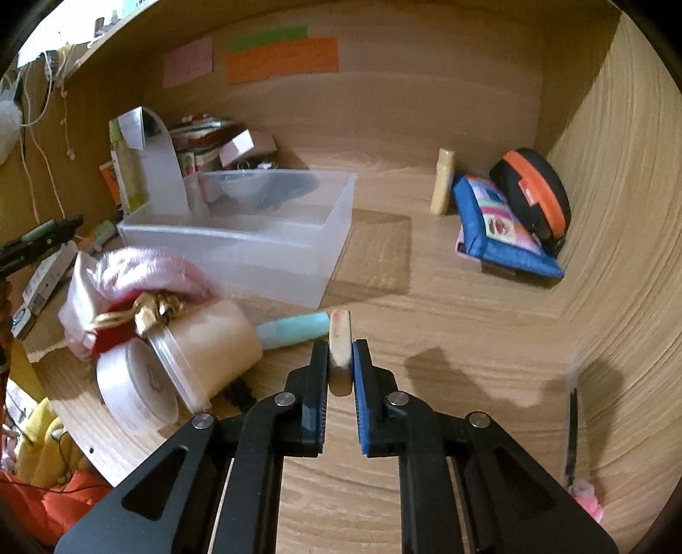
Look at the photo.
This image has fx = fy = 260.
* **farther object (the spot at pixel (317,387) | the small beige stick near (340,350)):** small beige stick near (340,350)
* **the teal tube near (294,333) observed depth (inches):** 7.9
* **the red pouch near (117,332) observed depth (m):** 0.122
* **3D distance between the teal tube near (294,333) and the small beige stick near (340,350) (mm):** 100
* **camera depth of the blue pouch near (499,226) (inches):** 9.2
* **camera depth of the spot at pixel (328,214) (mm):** 336
